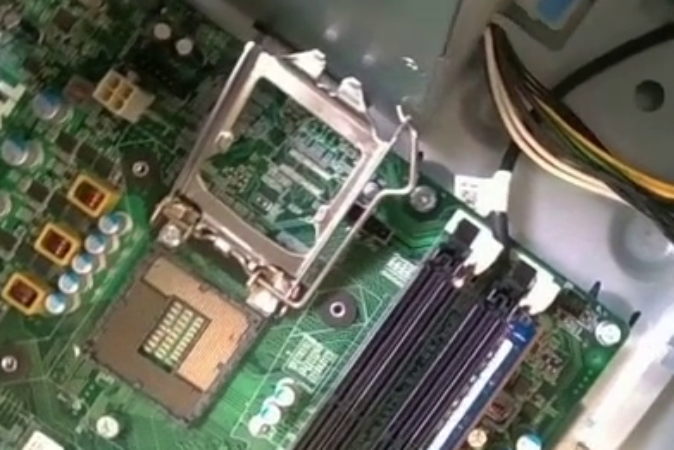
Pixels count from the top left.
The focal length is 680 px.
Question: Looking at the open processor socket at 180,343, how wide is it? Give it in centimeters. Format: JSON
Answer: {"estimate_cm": 4.1}

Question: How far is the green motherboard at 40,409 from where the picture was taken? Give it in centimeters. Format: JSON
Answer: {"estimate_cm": 21.6}

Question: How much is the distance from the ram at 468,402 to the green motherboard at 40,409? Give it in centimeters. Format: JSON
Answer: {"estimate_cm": 13.6}

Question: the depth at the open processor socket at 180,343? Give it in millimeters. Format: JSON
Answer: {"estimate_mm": 214}

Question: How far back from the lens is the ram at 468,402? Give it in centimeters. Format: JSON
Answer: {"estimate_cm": 19.0}

